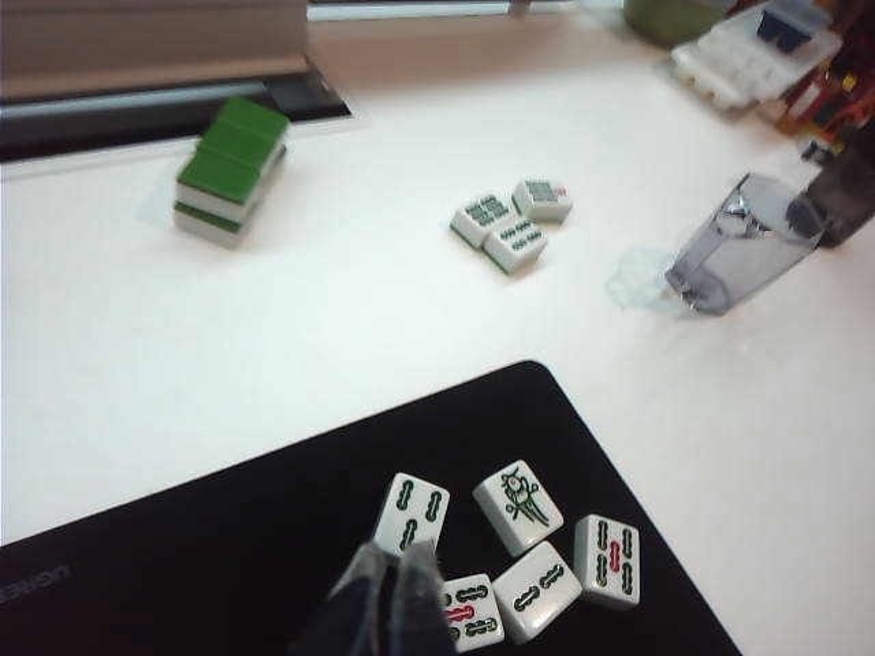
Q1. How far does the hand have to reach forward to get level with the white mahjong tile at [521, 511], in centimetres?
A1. 19.5 centimetres.

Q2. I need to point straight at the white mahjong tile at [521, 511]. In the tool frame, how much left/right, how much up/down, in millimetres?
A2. Shift 48 millimetres right and 183 millimetres down.

